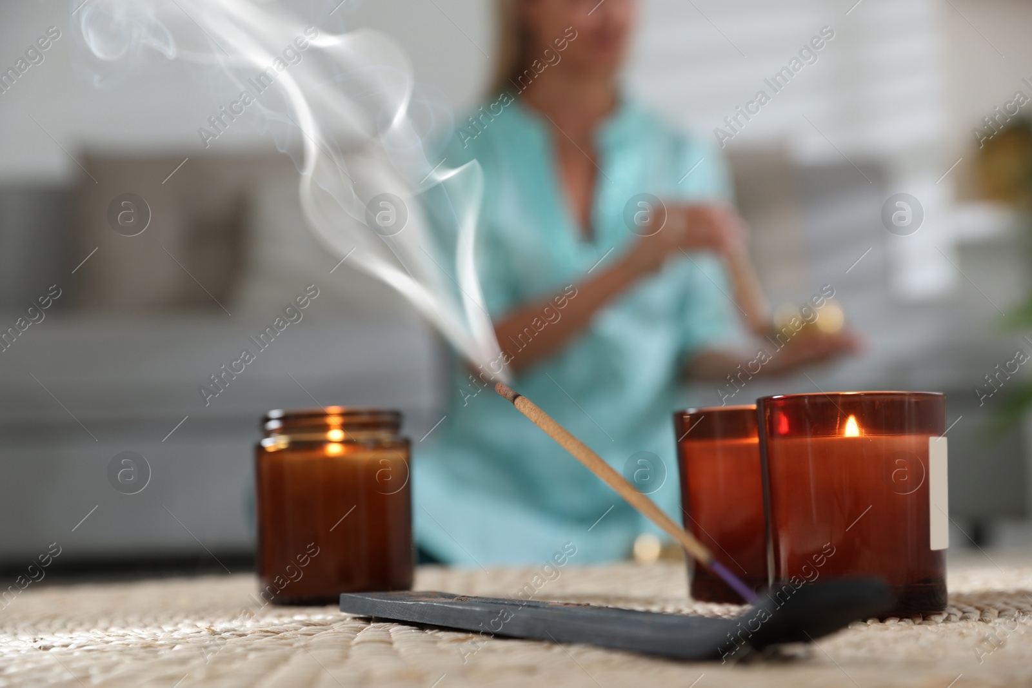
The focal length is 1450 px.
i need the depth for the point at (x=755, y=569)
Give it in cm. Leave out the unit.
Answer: 70.7
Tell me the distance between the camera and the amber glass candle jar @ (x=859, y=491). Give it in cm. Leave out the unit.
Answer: 62.7
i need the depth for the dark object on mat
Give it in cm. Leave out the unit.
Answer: 55.6
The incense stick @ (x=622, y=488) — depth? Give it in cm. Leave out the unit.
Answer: 64.0
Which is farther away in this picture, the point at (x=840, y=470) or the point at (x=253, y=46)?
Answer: point at (x=253, y=46)
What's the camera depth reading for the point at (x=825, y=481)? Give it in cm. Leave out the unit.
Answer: 62.8
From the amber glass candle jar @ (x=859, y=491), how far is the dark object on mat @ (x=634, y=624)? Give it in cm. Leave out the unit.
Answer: 13.3
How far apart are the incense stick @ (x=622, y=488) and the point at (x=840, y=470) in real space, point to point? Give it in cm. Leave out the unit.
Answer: 9.5
